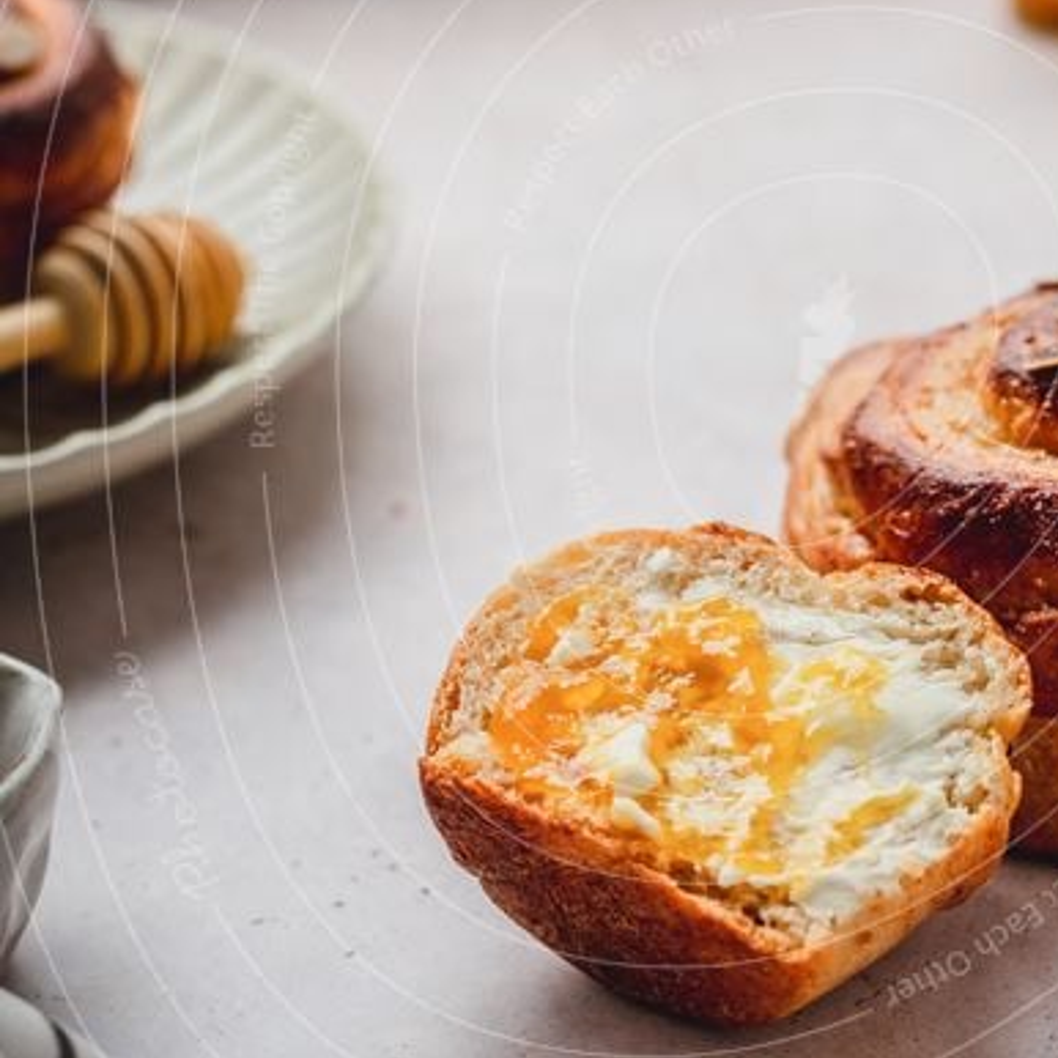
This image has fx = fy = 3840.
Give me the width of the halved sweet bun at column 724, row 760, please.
3.2 inches
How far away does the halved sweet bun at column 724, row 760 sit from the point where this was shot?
20.7 inches
